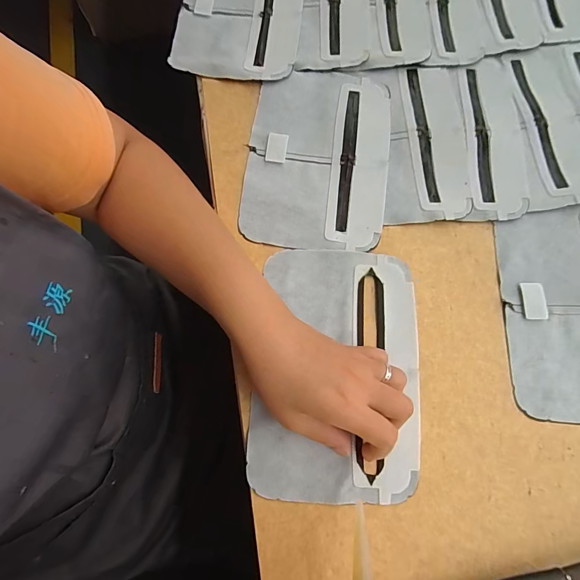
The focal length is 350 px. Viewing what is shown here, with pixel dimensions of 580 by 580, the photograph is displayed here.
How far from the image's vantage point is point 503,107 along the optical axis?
351mm

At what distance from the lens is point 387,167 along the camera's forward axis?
0.331 metres

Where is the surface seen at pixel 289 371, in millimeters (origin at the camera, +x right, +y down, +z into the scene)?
(0, 53, 221)

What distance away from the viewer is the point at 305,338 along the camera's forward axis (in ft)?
0.783

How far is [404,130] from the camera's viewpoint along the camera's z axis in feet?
1.121

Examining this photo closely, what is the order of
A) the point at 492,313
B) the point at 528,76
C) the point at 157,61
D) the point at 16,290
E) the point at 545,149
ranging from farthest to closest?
the point at 157,61 > the point at 528,76 > the point at 545,149 > the point at 492,313 > the point at 16,290

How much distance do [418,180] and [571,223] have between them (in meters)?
0.145

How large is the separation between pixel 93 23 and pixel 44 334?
4.510ft

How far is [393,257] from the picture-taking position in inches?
12.09

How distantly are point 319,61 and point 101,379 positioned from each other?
0.359 metres

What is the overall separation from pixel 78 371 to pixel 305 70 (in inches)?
13.65

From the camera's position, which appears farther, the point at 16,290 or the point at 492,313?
the point at 492,313

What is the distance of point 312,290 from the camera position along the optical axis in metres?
0.297

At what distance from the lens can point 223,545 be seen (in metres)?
0.460

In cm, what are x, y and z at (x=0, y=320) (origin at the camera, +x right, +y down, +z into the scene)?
(-15.9, 1.7, 19.2)

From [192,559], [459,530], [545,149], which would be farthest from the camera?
[192,559]

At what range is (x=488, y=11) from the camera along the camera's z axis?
38.7 cm

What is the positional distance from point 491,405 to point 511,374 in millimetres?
32

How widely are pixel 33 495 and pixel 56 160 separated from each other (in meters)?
0.225

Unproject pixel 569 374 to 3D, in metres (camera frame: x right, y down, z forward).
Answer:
(0.228, 0.069, 0.276)

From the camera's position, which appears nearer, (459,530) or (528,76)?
(459,530)

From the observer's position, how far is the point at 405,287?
0.978 ft

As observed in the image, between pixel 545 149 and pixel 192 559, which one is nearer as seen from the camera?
pixel 545 149
